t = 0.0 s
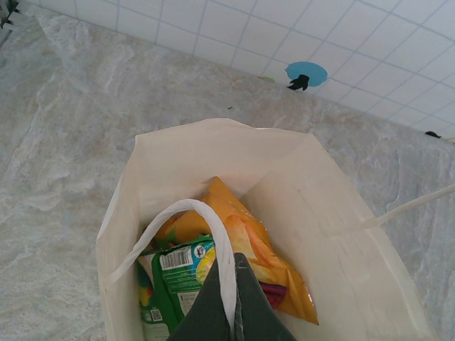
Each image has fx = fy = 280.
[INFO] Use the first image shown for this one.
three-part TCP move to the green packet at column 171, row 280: 55 millimeters to the left, then 141 millimeters down, then 117 millimeters forward.
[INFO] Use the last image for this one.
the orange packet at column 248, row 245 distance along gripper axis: 117 millimeters.
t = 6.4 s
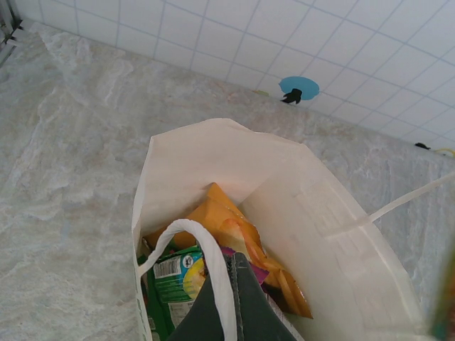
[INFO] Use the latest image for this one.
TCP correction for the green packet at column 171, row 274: 55 millimeters to the left, then 135 millimeters down.
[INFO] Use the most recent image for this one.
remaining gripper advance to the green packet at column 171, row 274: 120 millimeters.
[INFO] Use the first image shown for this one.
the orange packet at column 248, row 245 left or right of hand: Right.
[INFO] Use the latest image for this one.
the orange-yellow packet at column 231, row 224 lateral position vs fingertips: 3 millimeters to the right.
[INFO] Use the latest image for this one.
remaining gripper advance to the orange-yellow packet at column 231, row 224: 153 millimeters.
